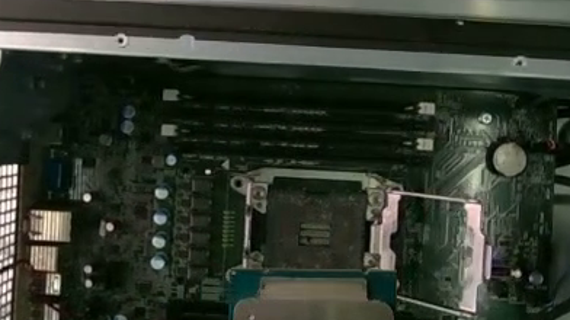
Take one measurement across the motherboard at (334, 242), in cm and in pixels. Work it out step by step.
Actual span ~ 30.0 cm
Edges: (31, 227), (548, 254)
Apparent span = sqrt((548 - 31)**2 + (254 - 227)**2) = 518 px
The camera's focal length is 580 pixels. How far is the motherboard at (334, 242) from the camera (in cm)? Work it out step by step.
Depth = focal length * actual span / apparent span = 580 * 30.0 / 518 = 33.6 cm
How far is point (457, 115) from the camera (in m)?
0.346
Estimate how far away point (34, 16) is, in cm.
19.8
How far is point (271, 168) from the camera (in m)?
0.345
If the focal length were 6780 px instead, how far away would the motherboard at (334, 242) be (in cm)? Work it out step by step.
Depth = focal length * actual span / apparent span = 6780 * 30.0 / 518 = 392.7 cm
